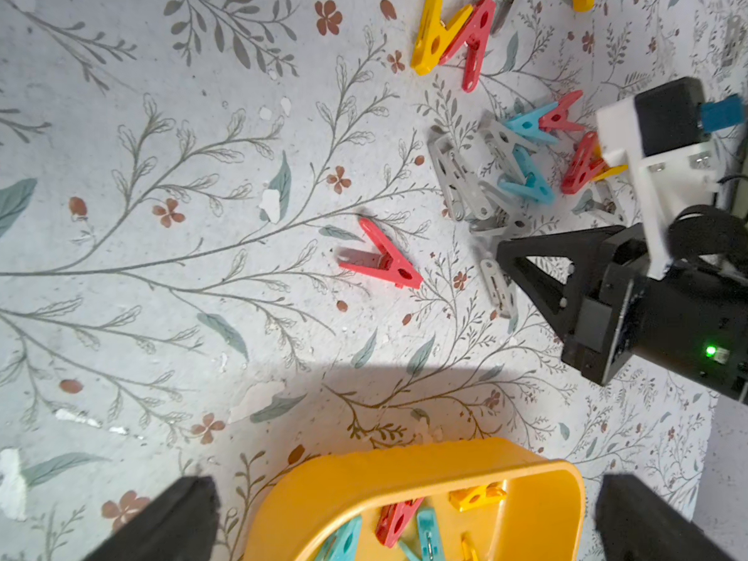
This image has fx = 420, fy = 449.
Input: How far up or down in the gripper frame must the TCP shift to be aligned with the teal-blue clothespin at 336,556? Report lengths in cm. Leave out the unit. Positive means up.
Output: -16.8
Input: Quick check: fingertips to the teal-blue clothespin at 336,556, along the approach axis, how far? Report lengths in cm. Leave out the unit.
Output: 8.4
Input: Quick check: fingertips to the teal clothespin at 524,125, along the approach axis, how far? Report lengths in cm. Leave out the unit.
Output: 25.6
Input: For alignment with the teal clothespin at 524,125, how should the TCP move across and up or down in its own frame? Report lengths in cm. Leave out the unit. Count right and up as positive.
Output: [7.9, 3.1]
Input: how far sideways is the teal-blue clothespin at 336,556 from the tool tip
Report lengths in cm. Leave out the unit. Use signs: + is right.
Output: -4.7
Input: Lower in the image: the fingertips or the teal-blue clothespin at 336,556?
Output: the teal-blue clothespin at 336,556
